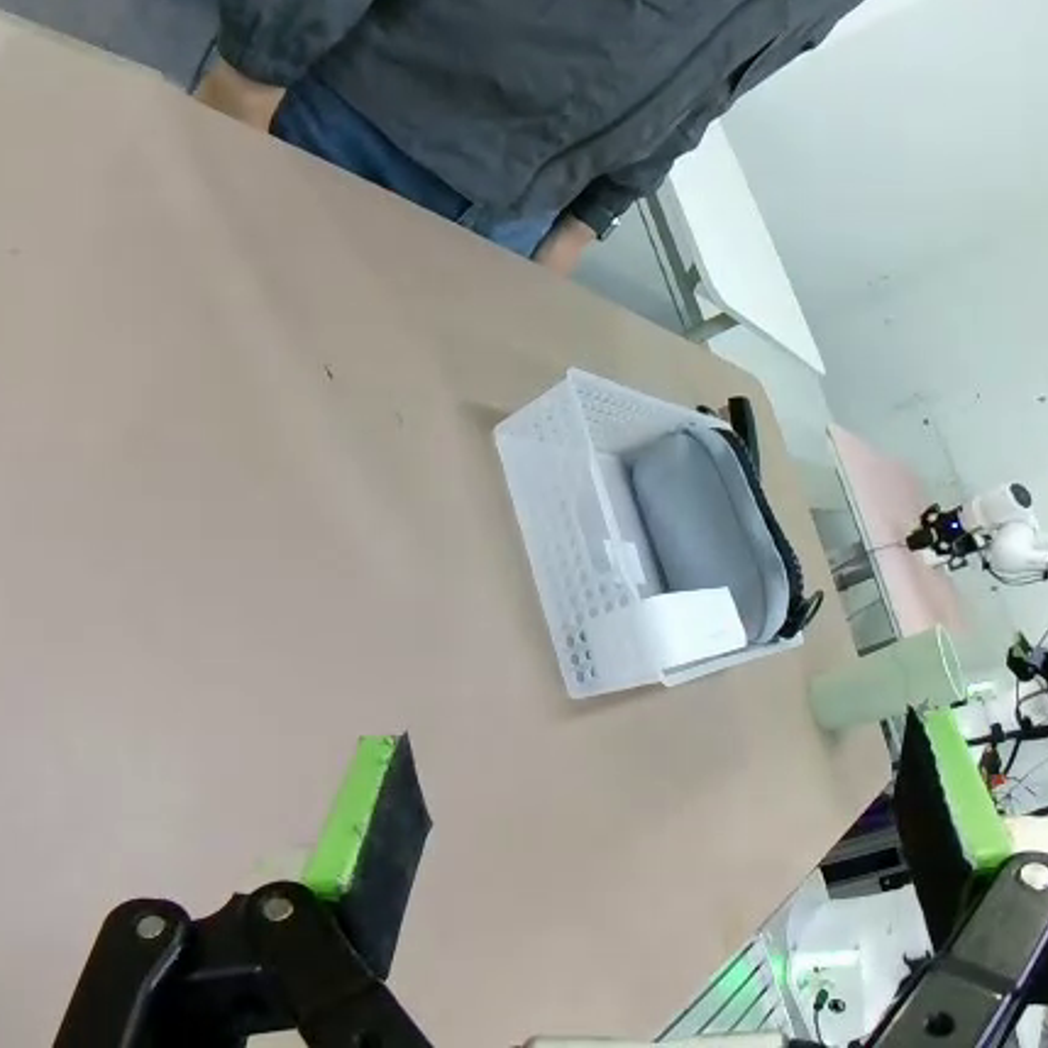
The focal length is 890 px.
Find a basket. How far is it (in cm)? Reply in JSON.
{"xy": [626, 633], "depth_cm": 53.3}
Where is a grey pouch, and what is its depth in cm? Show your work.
Location: (702, 504)
Opposite edges: (682, 431), (762, 641)
Span in pixels = √((762 − 682)² + (641 − 431)²) = 225 px
Actual span ≈ 18.3 cm
Depth = focal length × actual span / span in pixels = 890 × 18.3 / 225 = 72.4 cm
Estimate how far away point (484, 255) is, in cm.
69.6
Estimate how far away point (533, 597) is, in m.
0.571
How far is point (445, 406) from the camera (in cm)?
57.2
